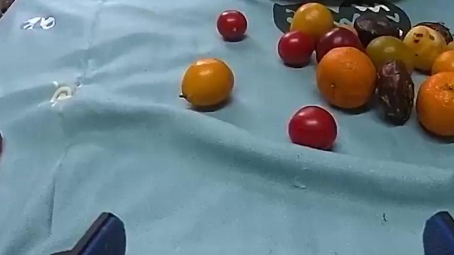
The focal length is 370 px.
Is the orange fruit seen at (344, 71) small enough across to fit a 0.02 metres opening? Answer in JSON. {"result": false}
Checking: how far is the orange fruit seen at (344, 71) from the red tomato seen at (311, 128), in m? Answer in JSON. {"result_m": 0.050}
